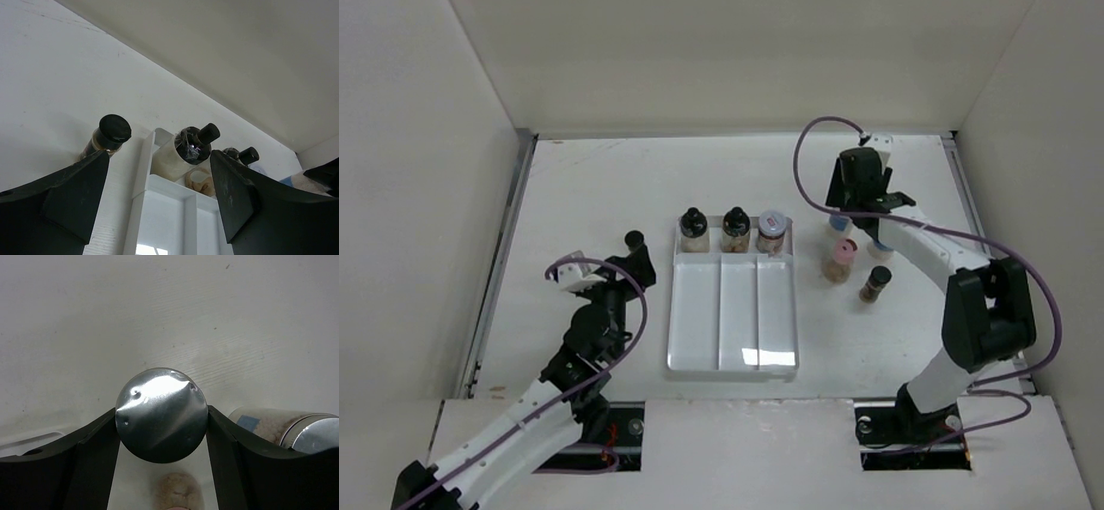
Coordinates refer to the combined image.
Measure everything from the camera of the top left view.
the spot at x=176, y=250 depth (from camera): 32.0 centimetres
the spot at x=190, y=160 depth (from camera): 31.3 centimetres
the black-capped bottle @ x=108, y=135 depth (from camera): 24.4 centimetres
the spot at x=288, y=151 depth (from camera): 85.4 centimetres
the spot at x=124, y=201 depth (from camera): 32.0 centimetres
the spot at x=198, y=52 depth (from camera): 62.2 centimetres
